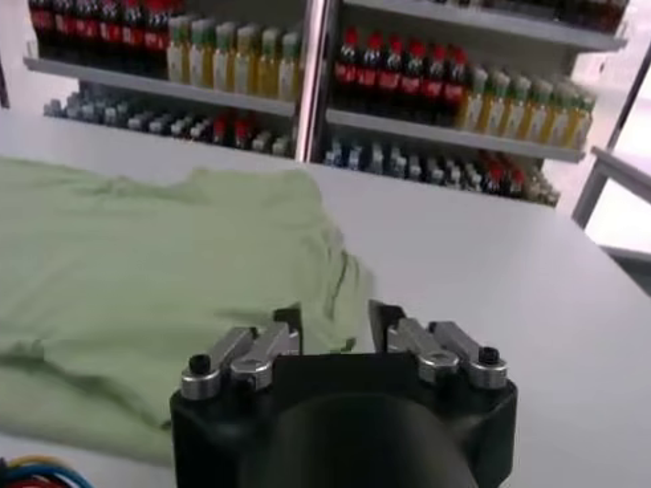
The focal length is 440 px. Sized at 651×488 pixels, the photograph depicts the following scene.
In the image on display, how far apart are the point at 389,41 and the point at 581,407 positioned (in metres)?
1.550

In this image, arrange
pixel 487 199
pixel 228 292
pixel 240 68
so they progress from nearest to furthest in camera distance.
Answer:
1. pixel 228 292
2. pixel 487 199
3. pixel 240 68

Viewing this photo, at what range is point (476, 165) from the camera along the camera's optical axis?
5.654ft

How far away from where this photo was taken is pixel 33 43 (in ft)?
4.905

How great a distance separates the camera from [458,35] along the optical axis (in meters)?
1.618

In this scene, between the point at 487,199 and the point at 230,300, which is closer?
the point at 230,300

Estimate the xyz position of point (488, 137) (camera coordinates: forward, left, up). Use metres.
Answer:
(1.438, -0.543, 0.354)

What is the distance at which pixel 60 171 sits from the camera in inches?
21.34

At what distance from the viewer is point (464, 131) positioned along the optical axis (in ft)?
4.781

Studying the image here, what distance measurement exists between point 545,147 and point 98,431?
1.530m

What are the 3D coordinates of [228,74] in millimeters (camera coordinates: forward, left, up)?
(1459, 316, 553)

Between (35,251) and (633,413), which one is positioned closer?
(633,413)

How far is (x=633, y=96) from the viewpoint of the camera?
127.6 centimetres

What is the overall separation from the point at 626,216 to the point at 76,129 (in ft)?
8.059

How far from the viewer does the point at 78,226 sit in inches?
17.72

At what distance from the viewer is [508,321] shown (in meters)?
0.415

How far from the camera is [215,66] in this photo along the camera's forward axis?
145.3cm

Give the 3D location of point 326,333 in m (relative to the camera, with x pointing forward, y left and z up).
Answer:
(0.359, -0.001, -0.073)

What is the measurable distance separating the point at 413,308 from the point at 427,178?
48.11 inches

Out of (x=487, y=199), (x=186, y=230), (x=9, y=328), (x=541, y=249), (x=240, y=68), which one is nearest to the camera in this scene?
(x=9, y=328)

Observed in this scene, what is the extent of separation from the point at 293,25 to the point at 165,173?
4.176 ft

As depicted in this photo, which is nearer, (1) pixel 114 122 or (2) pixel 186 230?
(2) pixel 186 230

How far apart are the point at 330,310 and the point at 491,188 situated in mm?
1310
